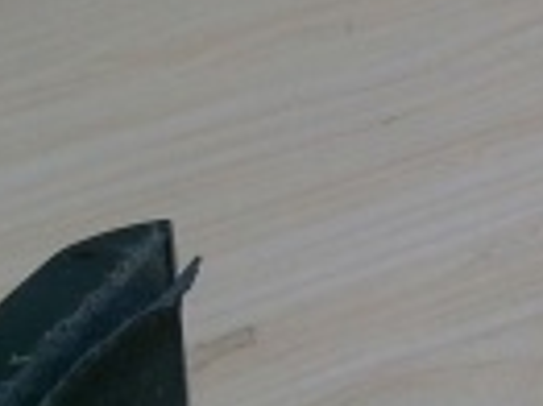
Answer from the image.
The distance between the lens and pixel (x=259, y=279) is 21 cm.
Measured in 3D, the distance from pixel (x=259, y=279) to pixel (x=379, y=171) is 5 cm.
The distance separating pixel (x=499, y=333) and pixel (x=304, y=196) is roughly 7 cm.
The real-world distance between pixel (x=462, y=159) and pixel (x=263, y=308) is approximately 7 cm.
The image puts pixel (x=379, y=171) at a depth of 23 cm.
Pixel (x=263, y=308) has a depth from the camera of 21 cm.
